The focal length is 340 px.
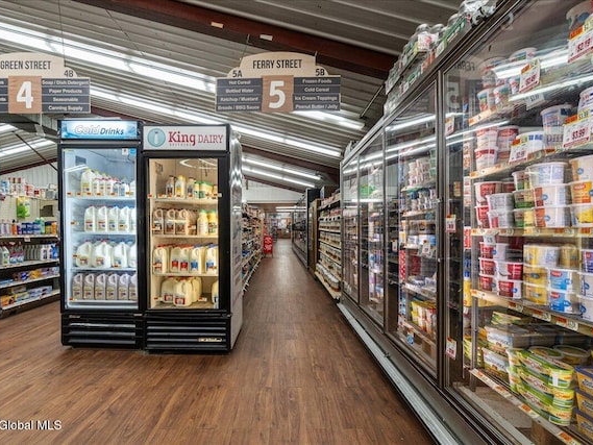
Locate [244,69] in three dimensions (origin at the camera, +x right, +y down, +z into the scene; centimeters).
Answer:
(-72, -212, 464)

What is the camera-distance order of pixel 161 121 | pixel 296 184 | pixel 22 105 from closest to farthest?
pixel 22 105
pixel 161 121
pixel 296 184

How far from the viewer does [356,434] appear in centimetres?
232

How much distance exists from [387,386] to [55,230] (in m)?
6.77

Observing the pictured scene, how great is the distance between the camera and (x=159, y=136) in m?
3.61

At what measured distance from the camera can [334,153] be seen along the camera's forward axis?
9520mm

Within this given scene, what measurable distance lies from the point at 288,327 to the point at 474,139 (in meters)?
3.54

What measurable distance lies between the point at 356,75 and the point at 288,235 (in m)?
32.3

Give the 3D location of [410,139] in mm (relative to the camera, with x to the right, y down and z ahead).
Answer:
(1132, -833, 3381)

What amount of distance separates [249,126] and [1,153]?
1266 cm

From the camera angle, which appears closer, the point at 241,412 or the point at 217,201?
the point at 241,412

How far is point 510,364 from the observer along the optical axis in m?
1.78

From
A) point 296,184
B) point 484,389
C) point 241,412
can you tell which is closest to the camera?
point 484,389

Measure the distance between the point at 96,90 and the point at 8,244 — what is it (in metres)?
4.79

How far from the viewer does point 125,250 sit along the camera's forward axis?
13.0 ft

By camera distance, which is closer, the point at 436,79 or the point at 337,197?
the point at 436,79

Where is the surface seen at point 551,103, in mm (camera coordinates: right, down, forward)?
(1300, -606, 1743)

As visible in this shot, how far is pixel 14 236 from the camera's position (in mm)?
5445

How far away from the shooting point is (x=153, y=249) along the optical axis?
12.4 ft

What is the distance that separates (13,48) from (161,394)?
7.66 m

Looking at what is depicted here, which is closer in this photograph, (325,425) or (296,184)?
(325,425)

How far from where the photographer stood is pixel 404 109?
2.90 m

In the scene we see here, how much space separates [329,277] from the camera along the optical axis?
281 inches
